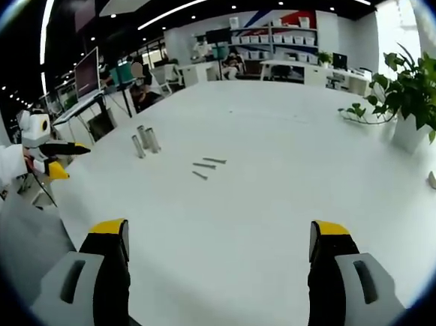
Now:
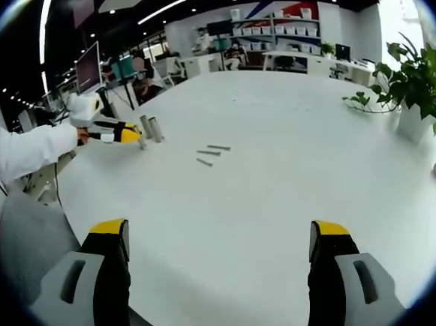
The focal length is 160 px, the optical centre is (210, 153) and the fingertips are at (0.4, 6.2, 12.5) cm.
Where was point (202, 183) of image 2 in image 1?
[198, 195]
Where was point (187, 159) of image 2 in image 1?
[183, 170]
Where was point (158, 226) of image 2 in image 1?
[155, 233]
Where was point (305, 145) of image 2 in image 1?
[300, 157]
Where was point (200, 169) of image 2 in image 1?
[196, 181]
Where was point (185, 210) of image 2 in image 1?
[181, 221]
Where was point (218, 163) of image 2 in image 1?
[213, 175]
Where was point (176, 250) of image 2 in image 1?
[173, 257]
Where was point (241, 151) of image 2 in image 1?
[237, 162]
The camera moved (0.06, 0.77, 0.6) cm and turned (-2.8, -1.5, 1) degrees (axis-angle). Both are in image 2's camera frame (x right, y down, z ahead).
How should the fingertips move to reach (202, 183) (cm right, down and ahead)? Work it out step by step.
Match in image 1: (198, 195)
Lens distortion: small
With the camera's turn undone = (198, 195) rotated by (2.8, 1.5, -1) degrees = (203, 187)
Shift in y = 187 − 183 = 4 px, too small to triangulate
Estimated depth ≈ 26.3 cm
Right of the camera = (x − centre x) × depth / focal length = (202 − 210) × 26.3 / 160 = -1.3 cm
Down from the camera = (y − centre y) × depth / focal length = (183 − 153) × 26.3 / 160 = 4.9 cm
From the fingertips = (right, down, depth) − fingertips = (-1.3, 4.9, 26.3) − (0.4, 6.2, 12.5) = (-1.7, -1.3, 13.8) cm
Is that point where the fingertips would close? no
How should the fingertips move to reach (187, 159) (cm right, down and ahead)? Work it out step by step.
Match in image 1: (183, 170)
Lens distortion: small
With the camera's turn undone = (183, 170) rotated by (2.8, 1.5, -1) degrees = (188, 163)
Shift in y = 163 − 159 = 4 px, too small to triangulate
Estimated depth ≈ 32.1 cm
Right of the camera ≈ -4.8 cm
Down from the camera ≈ 1.2 cm
From the fingertips = (right, down, depth) − fingertips = (-4.8, 1.2, 32.1) − (0.4, 6.2, 12.5) = (-5.2, -5.0, 19.6) cm
Is that point where the fingertips would close? no
